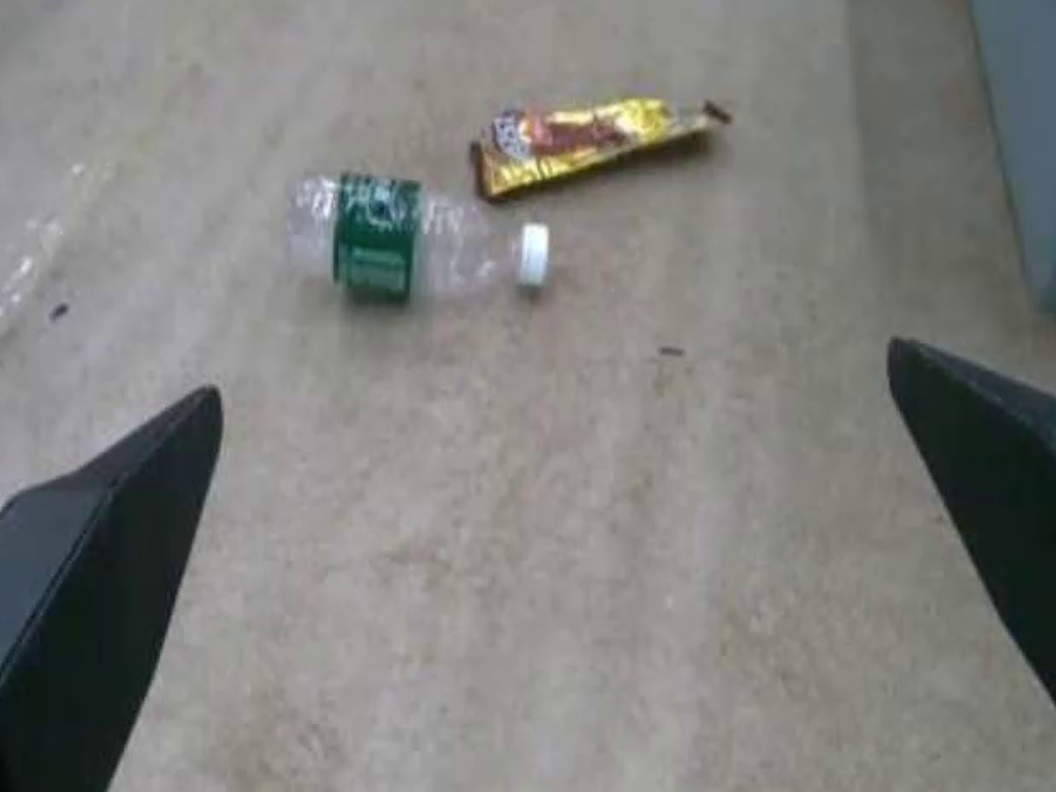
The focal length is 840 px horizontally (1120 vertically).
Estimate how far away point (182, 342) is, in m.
0.571
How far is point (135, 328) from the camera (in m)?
0.581
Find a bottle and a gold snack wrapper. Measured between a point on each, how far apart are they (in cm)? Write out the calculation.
Bottle: pixel (381, 237), depth ≈ 54.9 cm
Gold snack wrapper: pixel (528, 147), depth ≈ 66.5 cm
Gap in the image plane ≈ 11.7 cm
Depth gap = 66.5 - 54.9 = 11.6 cm
Total distance = √(gap in the image plane² + depth gap²) = √(11.7² + 11.6²) = 16.5 cm
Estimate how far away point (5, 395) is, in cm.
54.9
